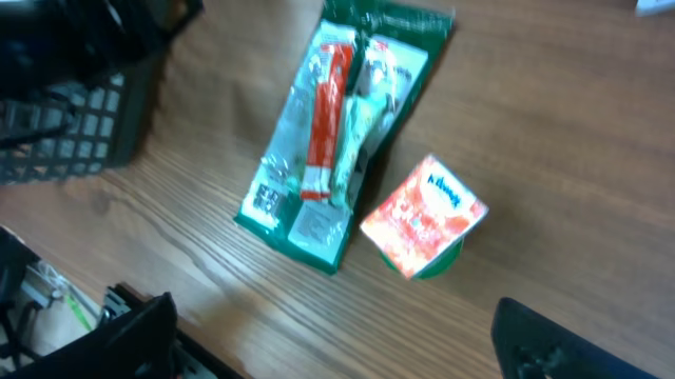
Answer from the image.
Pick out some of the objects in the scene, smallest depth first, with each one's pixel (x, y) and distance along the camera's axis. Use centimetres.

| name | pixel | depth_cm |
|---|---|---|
| green round container | [448, 257] | 25.5 |
| red stick packet | [331, 88] | 33.1 |
| mint green wrapped packet | [361, 115] | 33.3 |
| green plastic packet | [398, 47] | 34.0 |

